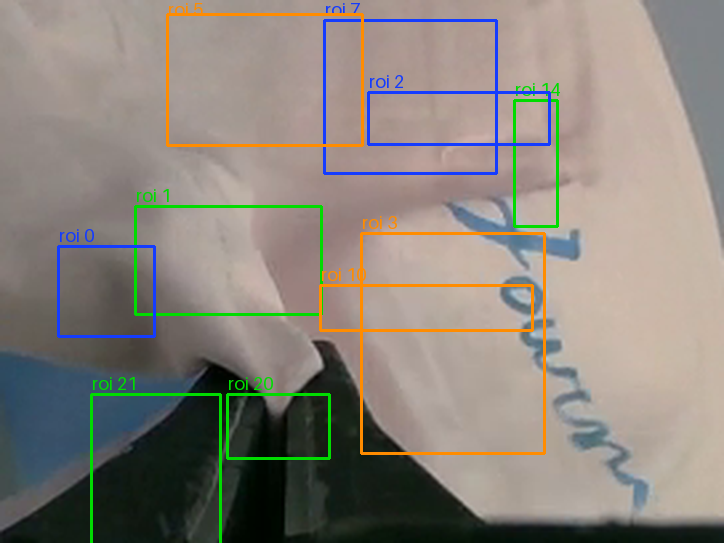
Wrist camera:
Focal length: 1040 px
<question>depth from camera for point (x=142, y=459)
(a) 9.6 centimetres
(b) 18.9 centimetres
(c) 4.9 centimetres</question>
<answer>a</answer>
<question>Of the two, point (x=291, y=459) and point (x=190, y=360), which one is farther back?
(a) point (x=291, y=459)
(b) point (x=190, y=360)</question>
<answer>b</answer>
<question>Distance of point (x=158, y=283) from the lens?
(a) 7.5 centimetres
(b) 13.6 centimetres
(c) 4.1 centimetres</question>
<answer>b</answer>
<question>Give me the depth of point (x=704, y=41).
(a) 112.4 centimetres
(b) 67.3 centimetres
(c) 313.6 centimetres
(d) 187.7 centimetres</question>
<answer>b</answer>
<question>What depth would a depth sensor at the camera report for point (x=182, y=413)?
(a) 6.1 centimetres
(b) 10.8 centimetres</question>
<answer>b</answer>
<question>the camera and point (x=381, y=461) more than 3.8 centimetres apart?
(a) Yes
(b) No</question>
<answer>a</answer>
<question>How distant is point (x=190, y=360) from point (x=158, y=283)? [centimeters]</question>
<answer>1.1 centimetres</answer>
